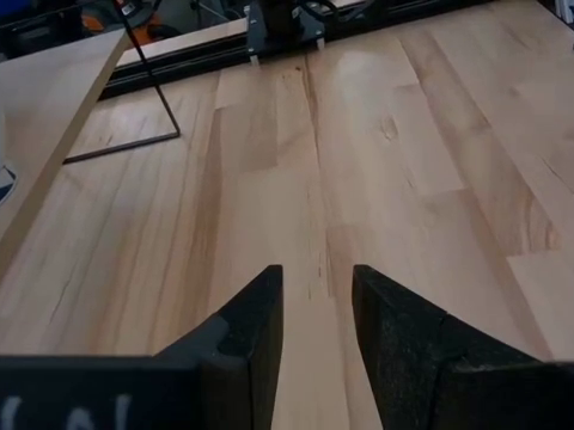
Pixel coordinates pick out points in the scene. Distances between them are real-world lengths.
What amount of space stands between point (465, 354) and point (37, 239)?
1.686ft

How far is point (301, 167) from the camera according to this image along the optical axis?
430 mm

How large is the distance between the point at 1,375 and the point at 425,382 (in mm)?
58

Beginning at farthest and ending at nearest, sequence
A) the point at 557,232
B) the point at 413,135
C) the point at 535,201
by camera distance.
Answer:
the point at 413,135 > the point at 535,201 > the point at 557,232

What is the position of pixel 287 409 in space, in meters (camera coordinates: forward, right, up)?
(0.269, 0.000, -0.136)

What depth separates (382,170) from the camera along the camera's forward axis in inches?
15.67

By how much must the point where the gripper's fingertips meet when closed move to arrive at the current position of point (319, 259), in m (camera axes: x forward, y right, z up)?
(0.235, 0.019, -0.020)

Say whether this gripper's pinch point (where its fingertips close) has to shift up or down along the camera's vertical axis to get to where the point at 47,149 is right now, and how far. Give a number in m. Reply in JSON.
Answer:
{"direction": "up", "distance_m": 0.070}

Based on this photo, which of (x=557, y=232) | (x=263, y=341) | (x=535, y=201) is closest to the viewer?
(x=263, y=341)

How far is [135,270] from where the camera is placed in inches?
15.30

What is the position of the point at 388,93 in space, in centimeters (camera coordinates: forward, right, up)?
(48.3, 12.6, 15.1)

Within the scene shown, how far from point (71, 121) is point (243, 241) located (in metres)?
0.181

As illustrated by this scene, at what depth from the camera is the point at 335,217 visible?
37.2 centimetres

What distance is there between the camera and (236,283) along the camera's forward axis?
349 mm

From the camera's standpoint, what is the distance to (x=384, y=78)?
1.659 feet

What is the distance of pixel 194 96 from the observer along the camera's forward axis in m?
0.596

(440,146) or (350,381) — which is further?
(440,146)

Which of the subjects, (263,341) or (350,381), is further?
(350,381)

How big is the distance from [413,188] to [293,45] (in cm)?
34.2

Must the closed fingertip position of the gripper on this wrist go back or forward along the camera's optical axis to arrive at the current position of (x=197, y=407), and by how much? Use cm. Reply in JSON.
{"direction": "back", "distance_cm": 7.3}

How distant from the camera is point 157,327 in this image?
13.31 inches

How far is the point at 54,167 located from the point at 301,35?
17.06 inches

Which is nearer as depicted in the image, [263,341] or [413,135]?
[263,341]

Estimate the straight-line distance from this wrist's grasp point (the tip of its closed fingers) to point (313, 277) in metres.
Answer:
0.227

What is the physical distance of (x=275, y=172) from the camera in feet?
1.431

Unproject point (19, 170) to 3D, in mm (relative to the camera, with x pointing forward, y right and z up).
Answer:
(284, -197, 33)

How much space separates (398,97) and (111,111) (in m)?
0.450
